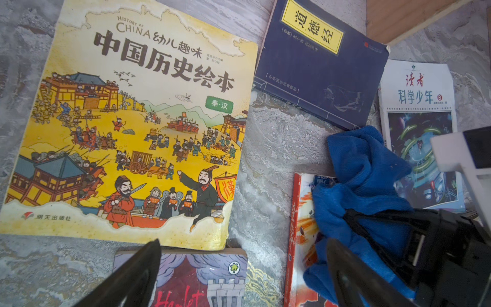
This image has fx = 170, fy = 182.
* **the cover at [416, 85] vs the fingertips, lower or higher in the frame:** higher
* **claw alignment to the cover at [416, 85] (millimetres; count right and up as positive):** [+311, +46]
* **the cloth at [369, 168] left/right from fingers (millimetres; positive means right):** +148
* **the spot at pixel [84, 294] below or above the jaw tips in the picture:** below
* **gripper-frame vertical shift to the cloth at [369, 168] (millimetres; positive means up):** -21
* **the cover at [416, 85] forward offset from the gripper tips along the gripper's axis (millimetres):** 261
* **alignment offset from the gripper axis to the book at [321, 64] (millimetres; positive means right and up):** [+106, +80]
